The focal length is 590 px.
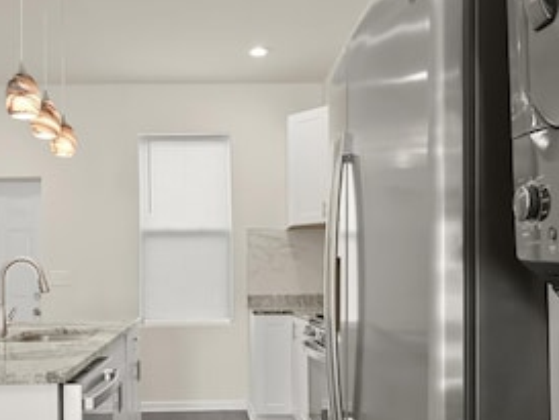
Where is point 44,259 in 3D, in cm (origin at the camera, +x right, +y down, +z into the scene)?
(-220, 46, 527)

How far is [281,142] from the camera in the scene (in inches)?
222

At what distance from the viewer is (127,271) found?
5.31 meters

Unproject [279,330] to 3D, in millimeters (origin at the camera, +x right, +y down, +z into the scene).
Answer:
(-17, 993, 4801)

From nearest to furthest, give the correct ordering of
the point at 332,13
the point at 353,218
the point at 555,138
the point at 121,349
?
the point at 555,138 < the point at 353,218 < the point at 121,349 < the point at 332,13

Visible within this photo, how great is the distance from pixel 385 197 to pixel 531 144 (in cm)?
43

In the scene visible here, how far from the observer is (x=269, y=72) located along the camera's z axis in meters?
5.41

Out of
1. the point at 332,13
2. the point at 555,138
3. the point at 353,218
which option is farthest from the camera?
the point at 332,13

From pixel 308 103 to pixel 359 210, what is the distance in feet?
14.1

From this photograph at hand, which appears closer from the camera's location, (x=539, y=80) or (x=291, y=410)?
(x=539, y=80)

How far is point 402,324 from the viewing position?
4.00 ft

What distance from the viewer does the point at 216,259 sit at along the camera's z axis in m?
5.52

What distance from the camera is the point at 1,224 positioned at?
543cm

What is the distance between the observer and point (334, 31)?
4.60m

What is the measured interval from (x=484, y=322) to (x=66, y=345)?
173 centimetres

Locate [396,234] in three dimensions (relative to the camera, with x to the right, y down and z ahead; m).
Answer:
(0.23, 0.06, 1.26)

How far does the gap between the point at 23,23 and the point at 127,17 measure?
76 cm

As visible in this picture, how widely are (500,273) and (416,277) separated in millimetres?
143

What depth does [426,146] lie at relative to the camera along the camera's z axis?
1.14 m

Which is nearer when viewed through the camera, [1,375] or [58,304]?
[1,375]

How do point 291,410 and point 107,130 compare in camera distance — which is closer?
point 291,410

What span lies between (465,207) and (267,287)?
171 inches

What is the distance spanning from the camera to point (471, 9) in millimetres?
1153
